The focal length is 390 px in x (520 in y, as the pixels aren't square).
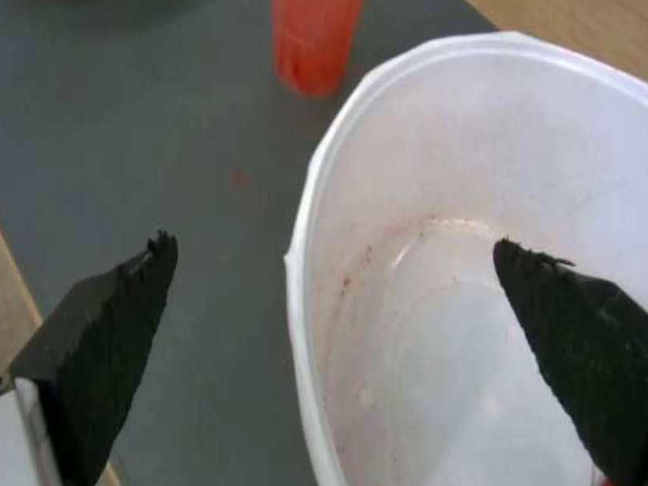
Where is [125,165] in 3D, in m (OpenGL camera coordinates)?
(-0.137, 0.040, -0.265)

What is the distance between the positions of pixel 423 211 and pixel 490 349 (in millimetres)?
75

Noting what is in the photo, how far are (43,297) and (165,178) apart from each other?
0.300 ft

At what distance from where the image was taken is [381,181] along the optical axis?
8.74 inches

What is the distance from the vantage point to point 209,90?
0.993ft

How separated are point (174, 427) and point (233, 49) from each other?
0.749 ft

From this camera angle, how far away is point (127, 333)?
0.094 metres

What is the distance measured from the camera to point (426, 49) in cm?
18.9

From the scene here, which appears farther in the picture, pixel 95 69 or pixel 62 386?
pixel 95 69

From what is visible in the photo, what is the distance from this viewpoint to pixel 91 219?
24.5cm

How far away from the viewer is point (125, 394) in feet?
0.304

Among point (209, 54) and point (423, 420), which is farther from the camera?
point (209, 54)

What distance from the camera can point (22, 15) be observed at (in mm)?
305

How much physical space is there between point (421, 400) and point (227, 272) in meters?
0.128

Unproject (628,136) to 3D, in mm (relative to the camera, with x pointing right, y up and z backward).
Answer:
(157, 42, -209)

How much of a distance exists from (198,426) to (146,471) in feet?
0.097

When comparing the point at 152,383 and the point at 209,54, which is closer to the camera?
the point at 152,383

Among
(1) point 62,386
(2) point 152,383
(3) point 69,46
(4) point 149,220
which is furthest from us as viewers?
(3) point 69,46

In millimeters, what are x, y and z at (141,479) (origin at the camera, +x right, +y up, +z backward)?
(-93, -90, -193)

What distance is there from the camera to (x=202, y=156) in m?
0.277

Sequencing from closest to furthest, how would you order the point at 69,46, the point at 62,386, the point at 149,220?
the point at 62,386, the point at 149,220, the point at 69,46

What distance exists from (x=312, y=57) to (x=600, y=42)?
325 millimetres

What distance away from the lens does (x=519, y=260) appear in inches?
4.67
